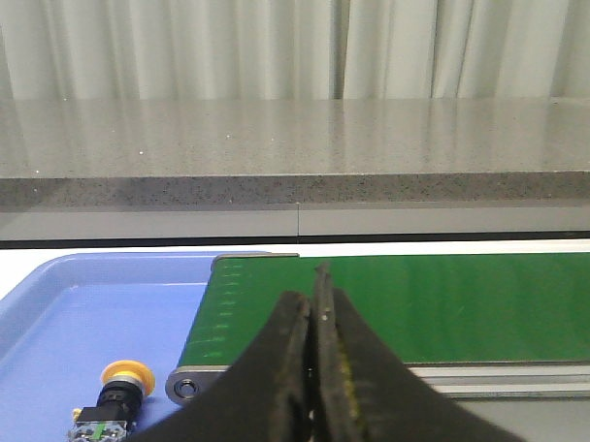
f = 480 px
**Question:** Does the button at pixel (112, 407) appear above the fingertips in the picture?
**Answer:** No.

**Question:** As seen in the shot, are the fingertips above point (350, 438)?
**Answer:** Yes.

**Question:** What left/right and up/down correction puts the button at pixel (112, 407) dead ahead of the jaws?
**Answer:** It needs 12.5 centimeters to the left and 15.3 centimeters down.

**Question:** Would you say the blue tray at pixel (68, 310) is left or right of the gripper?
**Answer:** Going by the photo, left.

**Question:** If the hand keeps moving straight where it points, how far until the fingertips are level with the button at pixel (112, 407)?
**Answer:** The button at pixel (112, 407) is 15.0 centimeters ahead.

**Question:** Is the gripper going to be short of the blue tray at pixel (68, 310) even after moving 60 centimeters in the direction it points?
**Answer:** No.

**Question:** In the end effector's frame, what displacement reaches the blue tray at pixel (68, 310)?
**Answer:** In the gripper's frame, the offset from the fingertips to the blue tray at pixel (68, 310) is 22.7 centimeters to the left, 17.7 centimeters down and 30.5 centimeters forward.

